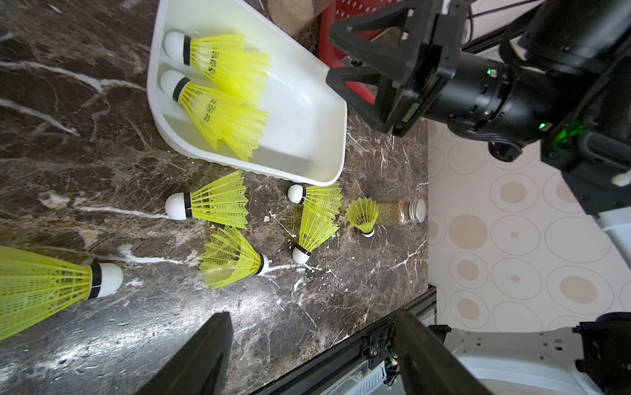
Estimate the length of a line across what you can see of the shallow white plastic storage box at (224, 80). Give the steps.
Physical size: about 25.5 cm
Opposite edges: (149, 64), (346, 108)
Size in pixels = sqrt((346 - 149)^2 + (108 - 64)^2) = 202 px
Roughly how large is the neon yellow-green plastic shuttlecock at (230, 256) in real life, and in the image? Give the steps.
Physical size: about 6.3 cm
Opposite edges: (220, 228), (239, 279)
Size in pixels = sqrt((239 - 220)^2 + (279 - 228)^2) = 54 px
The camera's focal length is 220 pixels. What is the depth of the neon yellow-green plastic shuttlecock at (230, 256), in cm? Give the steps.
Depth = focal length * physical size / size in pixels = 220 * 6.3 / 54 = 25.7 cm
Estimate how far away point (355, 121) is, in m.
0.472
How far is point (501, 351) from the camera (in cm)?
34.4
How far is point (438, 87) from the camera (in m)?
0.170
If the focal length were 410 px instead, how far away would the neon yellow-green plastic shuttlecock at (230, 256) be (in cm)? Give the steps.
Depth = focal length * physical size / size in pixels = 410 * 6.3 / 54 = 47.8 cm
